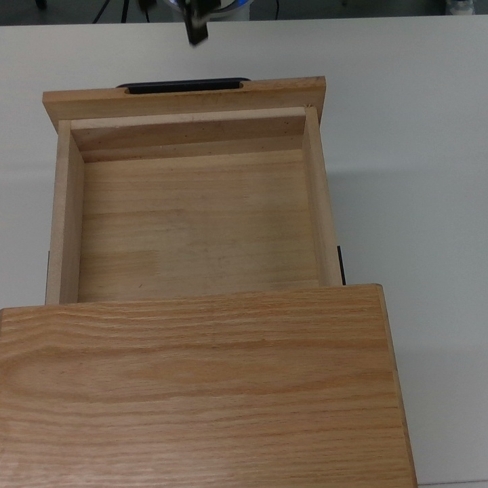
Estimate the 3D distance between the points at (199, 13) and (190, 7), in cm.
1.2
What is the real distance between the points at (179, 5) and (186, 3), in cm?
0.9
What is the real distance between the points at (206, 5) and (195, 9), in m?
0.01
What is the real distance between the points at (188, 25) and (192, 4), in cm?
3.9
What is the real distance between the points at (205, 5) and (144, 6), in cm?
11.9
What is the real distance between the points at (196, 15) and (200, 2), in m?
0.01
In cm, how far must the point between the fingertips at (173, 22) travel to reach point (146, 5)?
4.0
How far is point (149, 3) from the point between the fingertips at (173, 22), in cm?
4.0
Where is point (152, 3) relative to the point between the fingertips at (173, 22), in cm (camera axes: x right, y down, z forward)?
-2.5, -2.8, 1.6
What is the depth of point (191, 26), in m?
0.61
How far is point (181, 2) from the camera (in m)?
0.58
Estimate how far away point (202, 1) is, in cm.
58.1
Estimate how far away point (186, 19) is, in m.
0.60
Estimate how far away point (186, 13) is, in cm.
59.0
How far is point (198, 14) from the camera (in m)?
0.57
